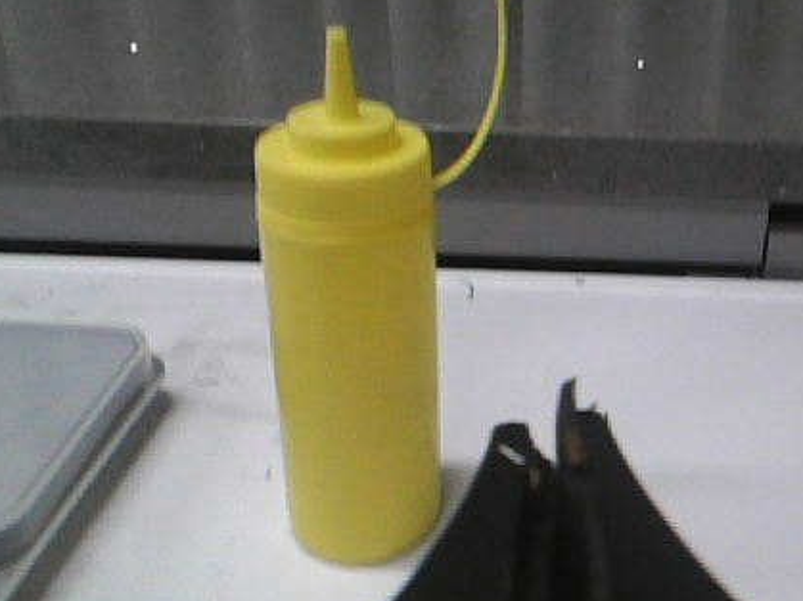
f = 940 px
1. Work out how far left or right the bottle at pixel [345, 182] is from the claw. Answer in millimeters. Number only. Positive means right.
-67
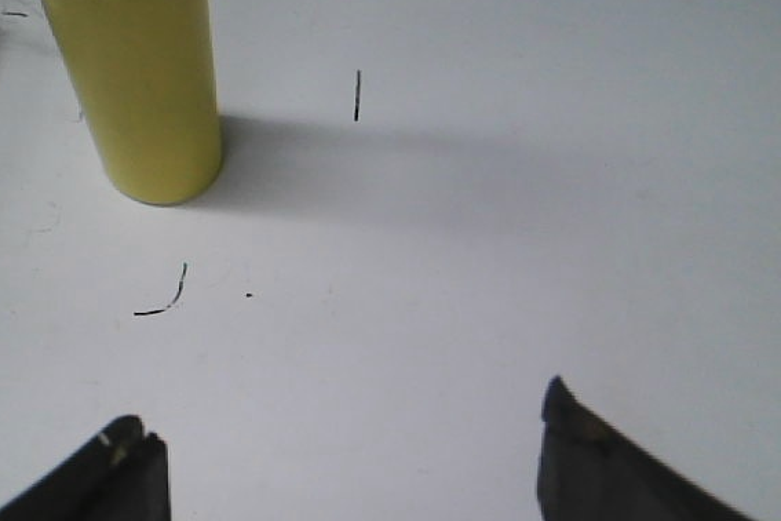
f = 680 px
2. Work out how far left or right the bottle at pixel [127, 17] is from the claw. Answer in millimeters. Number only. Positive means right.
-80
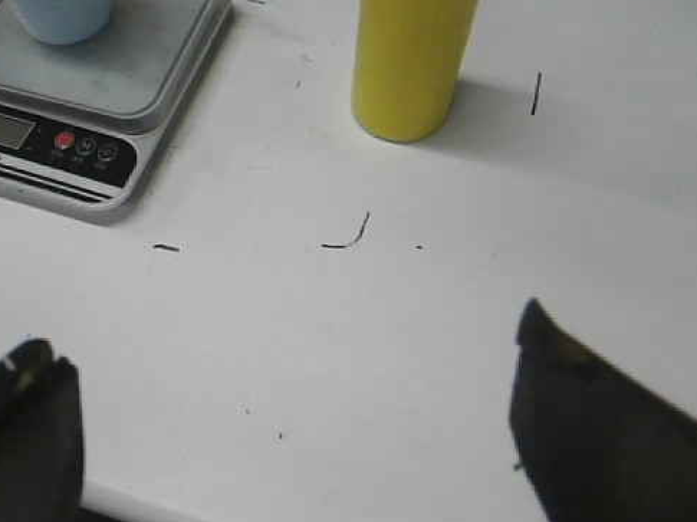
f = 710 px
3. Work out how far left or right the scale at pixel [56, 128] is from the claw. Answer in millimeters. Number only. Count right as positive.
-142
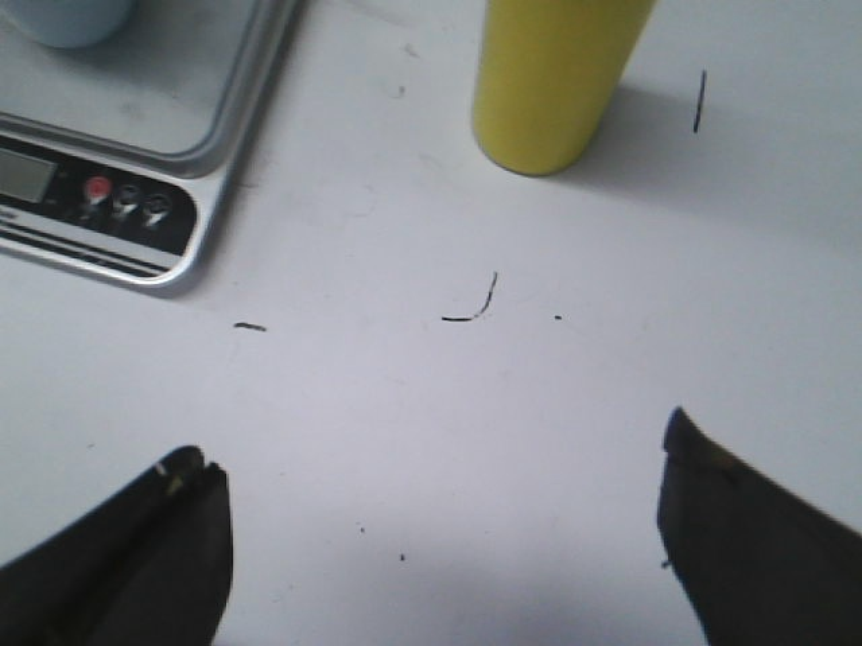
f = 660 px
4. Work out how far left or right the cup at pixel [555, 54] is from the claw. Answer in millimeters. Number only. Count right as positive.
+44
